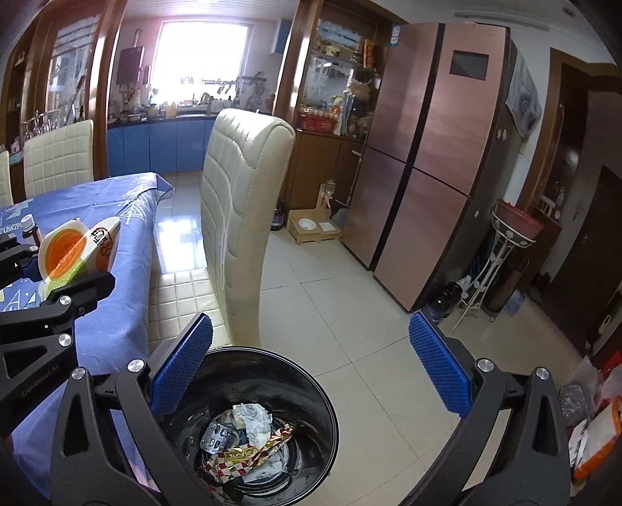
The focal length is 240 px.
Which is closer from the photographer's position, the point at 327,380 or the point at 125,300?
the point at 125,300

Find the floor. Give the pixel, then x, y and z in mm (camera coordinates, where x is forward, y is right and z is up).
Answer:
(350, 311), at (1339, 232, -353)

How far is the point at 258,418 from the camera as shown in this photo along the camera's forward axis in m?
0.355

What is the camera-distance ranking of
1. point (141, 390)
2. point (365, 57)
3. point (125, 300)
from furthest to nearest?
point (365, 57) > point (125, 300) > point (141, 390)

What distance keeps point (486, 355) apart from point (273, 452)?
150.7cm

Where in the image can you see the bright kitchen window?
[200,54]

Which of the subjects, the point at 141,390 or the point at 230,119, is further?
the point at 230,119

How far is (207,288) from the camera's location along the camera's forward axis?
0.685 metres

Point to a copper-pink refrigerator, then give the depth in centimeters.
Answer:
[427,156], 110.3 centimeters

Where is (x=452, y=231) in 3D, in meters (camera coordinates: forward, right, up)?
(1.055, 0.715, 0.094)

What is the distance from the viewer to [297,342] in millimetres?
1097

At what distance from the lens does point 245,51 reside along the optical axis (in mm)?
2498

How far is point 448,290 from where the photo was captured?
1330 millimetres

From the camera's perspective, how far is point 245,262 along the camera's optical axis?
0.337 metres

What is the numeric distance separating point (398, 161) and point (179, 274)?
1.272m

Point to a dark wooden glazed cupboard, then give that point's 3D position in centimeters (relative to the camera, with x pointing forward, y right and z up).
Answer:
(334, 78), at (172.5, 22.0, 152.3)

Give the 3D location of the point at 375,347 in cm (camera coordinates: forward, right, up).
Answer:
(114.4, 33.9, -50.6)

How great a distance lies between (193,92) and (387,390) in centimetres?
383.8

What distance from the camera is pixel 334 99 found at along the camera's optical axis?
5.623 ft

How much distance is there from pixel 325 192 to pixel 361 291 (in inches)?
33.98

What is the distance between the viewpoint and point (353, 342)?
1.152m
